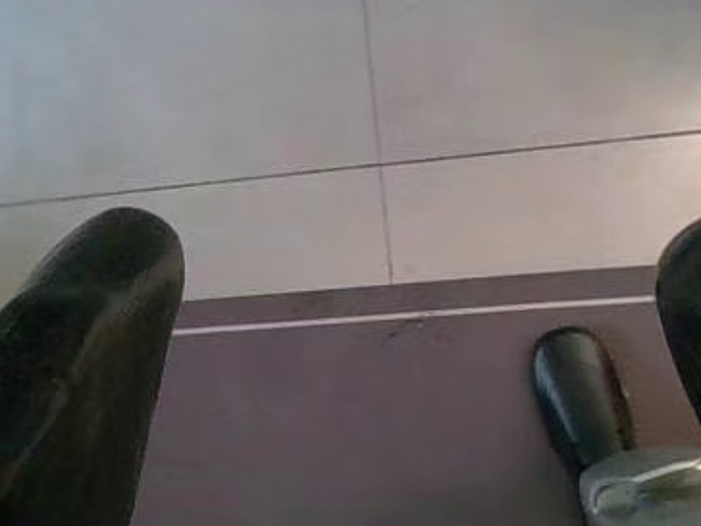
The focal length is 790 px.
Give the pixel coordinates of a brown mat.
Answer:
(326, 492)

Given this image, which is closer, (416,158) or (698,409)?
(698,409)

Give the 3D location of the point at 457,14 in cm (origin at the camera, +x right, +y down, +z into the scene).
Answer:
(8.9, -20.8, 63.8)

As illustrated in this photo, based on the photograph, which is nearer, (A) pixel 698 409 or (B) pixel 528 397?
(A) pixel 698 409

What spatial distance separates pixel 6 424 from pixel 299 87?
24.65 inches

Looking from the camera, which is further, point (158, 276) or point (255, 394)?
point (255, 394)

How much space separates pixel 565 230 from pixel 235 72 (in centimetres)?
31.2

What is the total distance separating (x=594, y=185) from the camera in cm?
63.4

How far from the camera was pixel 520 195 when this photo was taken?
0.644 metres

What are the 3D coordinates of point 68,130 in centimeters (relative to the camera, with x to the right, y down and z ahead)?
(-25.4, -12.0, 70.2)

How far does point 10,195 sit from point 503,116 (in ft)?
1.472

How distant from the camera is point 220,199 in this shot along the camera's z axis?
0.688 m

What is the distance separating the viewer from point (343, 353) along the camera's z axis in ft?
2.259

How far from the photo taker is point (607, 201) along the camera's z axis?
63.5 cm

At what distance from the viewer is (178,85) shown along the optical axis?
683 mm

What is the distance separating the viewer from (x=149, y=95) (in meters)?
0.688

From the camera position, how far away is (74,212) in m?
0.710

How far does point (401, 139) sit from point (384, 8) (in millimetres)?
112
